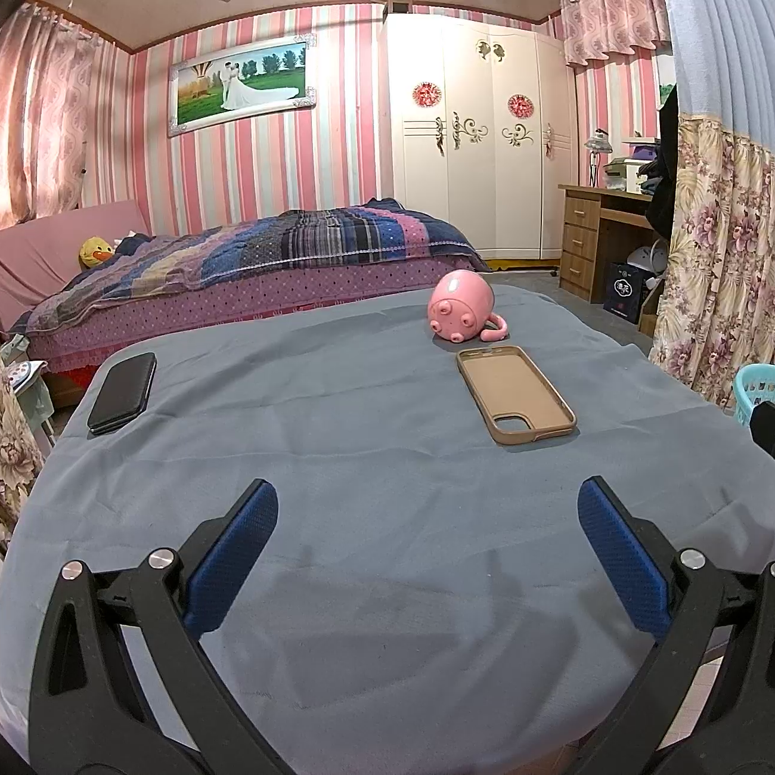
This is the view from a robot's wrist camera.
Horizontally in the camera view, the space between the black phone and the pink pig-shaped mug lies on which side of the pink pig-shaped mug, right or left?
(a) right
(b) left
b
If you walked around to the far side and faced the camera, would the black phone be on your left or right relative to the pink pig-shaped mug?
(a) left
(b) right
b
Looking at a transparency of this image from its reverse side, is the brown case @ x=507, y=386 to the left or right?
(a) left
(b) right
a
